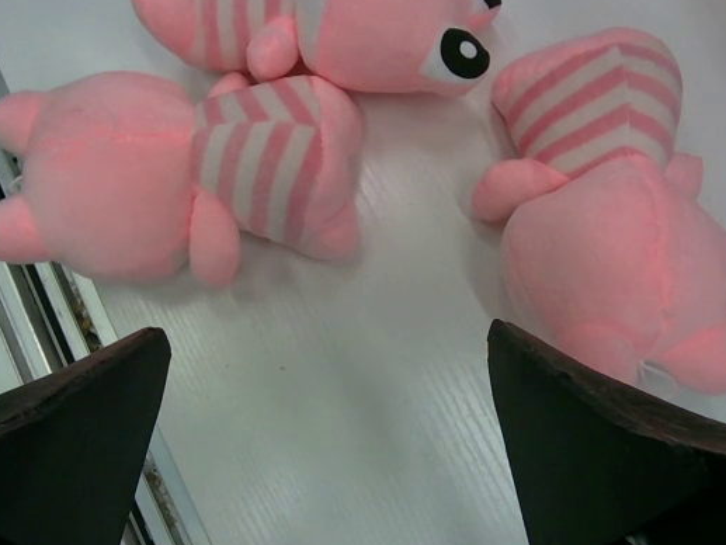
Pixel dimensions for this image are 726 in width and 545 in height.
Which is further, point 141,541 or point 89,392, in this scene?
point 141,541

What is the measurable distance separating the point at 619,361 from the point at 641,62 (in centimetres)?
14.7

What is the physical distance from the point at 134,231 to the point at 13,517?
7.93 inches

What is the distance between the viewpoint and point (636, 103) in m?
0.268

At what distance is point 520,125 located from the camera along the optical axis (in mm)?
303

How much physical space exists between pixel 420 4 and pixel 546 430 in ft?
0.766

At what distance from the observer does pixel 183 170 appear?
269mm

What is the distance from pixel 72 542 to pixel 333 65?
0.245m

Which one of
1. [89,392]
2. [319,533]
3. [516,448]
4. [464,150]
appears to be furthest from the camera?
[464,150]

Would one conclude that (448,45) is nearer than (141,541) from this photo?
Yes

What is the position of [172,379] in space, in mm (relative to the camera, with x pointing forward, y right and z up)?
(314, -109, -61)

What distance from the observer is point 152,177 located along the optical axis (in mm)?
263

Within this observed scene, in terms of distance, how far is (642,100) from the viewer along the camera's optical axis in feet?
0.882

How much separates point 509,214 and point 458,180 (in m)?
0.044

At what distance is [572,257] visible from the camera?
0.827ft

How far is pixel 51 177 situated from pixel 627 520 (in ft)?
0.880

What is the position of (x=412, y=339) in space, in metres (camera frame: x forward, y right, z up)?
(0.318, 0.028, -0.038)

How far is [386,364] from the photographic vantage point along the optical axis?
1.035 ft

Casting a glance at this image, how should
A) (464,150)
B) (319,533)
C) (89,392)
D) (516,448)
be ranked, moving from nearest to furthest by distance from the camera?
(89,392)
(516,448)
(319,533)
(464,150)

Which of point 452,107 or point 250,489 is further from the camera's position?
point 452,107

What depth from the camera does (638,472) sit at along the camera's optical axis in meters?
0.074

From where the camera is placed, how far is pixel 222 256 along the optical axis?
27.7 cm

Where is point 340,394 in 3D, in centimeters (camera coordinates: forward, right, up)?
(31.3, -1.3, -6.8)
